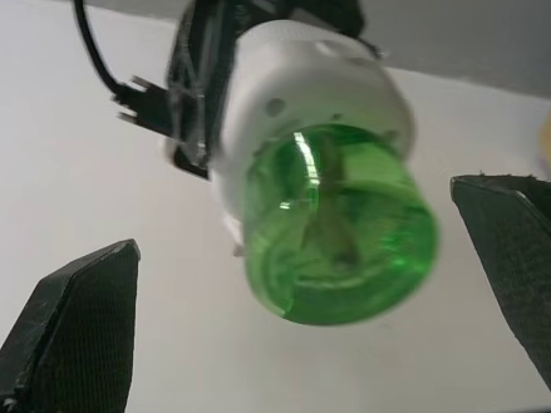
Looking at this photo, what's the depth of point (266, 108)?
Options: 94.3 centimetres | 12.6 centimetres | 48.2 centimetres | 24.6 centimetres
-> 12.6 centimetres
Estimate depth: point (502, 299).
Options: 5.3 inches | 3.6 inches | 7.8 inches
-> 3.6 inches
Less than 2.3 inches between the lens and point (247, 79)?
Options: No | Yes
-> No
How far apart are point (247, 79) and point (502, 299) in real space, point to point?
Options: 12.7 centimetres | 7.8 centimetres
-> 7.8 centimetres
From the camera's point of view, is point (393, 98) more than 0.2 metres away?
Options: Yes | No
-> No
